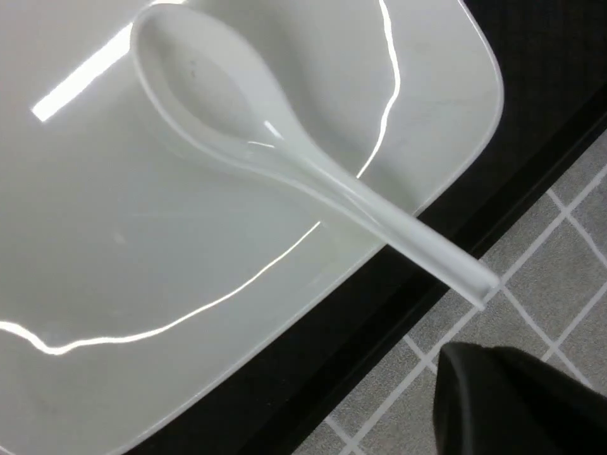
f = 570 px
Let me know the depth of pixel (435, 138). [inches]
9.0
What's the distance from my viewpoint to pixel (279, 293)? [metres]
0.216
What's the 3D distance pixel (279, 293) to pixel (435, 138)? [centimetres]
8.6
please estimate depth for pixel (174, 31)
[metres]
0.197
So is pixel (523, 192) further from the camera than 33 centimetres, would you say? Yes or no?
no
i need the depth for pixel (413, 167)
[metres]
0.227
